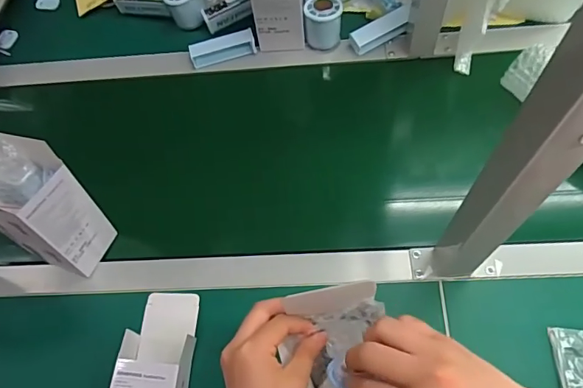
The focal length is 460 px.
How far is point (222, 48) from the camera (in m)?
0.695
